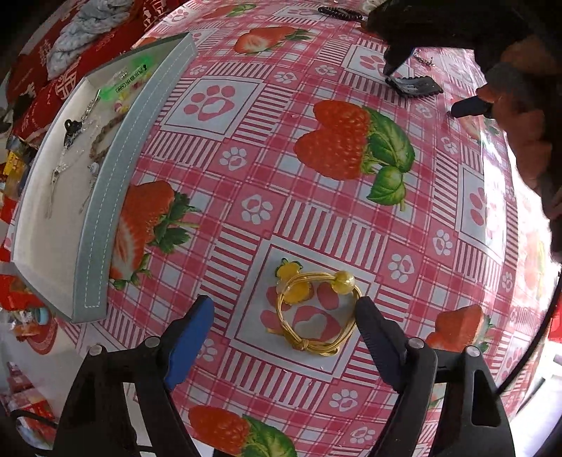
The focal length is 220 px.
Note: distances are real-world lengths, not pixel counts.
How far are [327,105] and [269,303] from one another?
0.491 feet

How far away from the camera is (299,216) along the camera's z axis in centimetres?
12.9

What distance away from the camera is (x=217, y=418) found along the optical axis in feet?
0.352

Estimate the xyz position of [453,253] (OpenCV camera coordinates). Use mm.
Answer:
(124, 9, 121)

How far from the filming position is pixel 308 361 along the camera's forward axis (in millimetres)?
115

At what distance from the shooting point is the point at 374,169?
0.436 ft

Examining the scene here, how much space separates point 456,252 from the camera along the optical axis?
0.397 ft

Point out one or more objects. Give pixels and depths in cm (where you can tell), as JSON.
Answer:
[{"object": "gold wire bracelet", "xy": [316, 311]}, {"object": "grey-rimmed white tray", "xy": [105, 197], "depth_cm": 11.3}, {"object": "clip", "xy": [416, 86], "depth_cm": 14.2}]

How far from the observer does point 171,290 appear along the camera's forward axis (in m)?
0.125

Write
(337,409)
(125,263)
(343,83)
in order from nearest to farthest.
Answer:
(337,409)
(125,263)
(343,83)

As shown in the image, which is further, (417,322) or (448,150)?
(448,150)

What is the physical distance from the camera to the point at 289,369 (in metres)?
0.114

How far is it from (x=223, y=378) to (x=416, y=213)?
0.548ft

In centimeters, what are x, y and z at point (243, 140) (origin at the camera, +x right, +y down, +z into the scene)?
(-2.8, -7.0, 14.0)

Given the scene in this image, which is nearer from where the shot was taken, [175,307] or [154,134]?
[175,307]

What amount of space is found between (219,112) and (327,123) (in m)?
0.085

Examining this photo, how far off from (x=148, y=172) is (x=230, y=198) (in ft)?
0.254

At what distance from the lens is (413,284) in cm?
11.9
